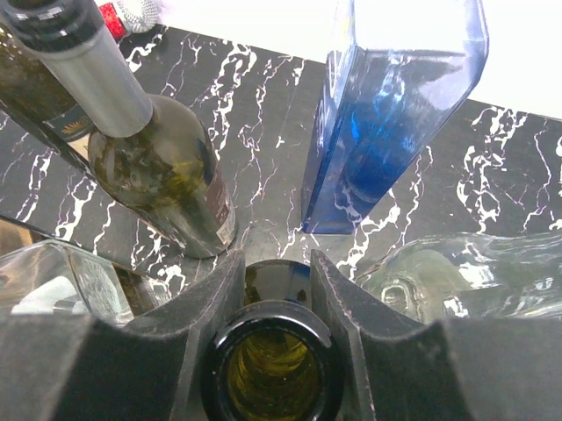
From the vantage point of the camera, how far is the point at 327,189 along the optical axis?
0.26 meters

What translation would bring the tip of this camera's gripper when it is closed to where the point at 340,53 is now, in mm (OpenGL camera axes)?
(29, 94, -10)

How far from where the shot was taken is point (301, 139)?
0.42 metres

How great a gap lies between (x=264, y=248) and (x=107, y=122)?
243 mm

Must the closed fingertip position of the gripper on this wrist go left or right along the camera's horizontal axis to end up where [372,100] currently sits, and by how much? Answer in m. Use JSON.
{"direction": "right", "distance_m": 0.044}

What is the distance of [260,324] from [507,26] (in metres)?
0.43

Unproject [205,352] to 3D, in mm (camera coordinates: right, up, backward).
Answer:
(-17, -32, -79)

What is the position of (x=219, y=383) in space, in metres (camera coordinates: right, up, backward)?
(-0.015, -0.041, -0.083)

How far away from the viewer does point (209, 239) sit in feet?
1.02

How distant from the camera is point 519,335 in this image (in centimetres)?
3.3

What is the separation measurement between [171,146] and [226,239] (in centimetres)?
16.8

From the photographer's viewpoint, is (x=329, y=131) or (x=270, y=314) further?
(x=329, y=131)

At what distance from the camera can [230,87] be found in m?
0.44

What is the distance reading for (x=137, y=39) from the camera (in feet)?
1.52

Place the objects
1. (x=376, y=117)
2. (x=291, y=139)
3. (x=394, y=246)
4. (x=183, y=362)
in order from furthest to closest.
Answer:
(x=291, y=139)
(x=394, y=246)
(x=376, y=117)
(x=183, y=362)

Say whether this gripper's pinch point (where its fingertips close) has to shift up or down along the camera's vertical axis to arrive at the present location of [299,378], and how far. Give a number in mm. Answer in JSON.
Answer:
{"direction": "down", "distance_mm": 29}

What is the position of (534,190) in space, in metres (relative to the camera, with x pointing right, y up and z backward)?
(0.303, 0.028, -0.408)

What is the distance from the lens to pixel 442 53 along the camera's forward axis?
13.1cm

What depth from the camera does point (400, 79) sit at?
0.475ft

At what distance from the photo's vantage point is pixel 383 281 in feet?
0.87

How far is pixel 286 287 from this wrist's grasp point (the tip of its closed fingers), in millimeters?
13

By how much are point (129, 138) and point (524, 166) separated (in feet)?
1.47

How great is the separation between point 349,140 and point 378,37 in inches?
2.72

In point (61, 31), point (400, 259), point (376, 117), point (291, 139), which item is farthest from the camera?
point (291, 139)

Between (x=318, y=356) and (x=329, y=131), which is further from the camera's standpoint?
(x=329, y=131)

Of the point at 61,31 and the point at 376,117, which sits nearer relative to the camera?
the point at 61,31

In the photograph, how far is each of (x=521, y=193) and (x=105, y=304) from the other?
1.467ft
